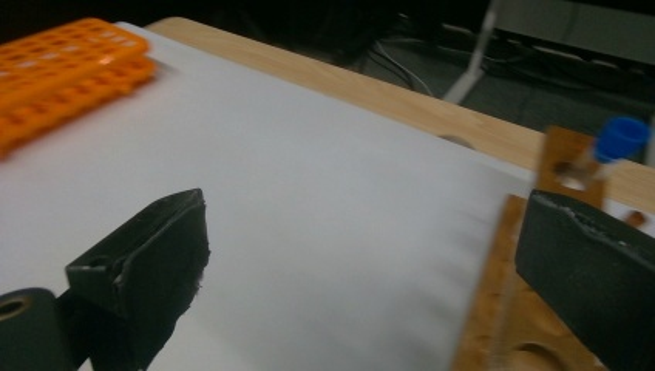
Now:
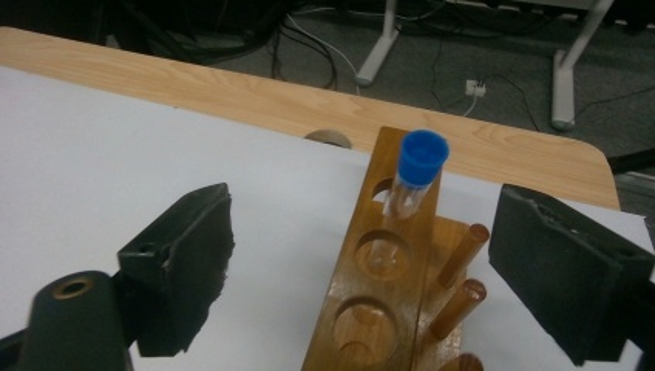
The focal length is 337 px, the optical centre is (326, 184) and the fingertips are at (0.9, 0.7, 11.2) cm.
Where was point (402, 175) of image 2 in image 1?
[601, 149]
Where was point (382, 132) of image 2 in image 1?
[550, 130]
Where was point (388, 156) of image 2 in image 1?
[560, 146]
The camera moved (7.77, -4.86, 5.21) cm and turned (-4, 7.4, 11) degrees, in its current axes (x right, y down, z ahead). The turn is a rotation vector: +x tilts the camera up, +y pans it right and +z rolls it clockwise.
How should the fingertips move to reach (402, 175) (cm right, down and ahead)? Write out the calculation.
In image 1: (601, 149)
Lens distortion: small
With the camera's turn undone = (601, 149) rotated by (4, -7.4, -11) degrees = (526, 85)
Shift in x = 526 − 402 = 124 px
Pixels from centre = 526 − 326 = 200 px
Depth = (focal length × move right − pixels from centre × move ahead) / shift = (337 × 7.77 − 200 × 5.21) / 124 = (2618.49 − 1042) / 124 = 1576.49 / 124 = 12.7 cm
Right of the camera = (x − centre x) × depth / focal length = (402 − 326) × 12.7 / 337 = 2.9 cm
Down from the camera = (y − centre y) × depth / focal length = (175 − 184) × 12.7 / 337 = -0.3 cm
From the fingertips = (right, down, depth) − fingertips = (2.9, -0.3, 12.7) − (0.9, 0.7, 11.2) = (2.0, -1.0, 1.5) cm
If I closed now, would that point be between the fingertips? no
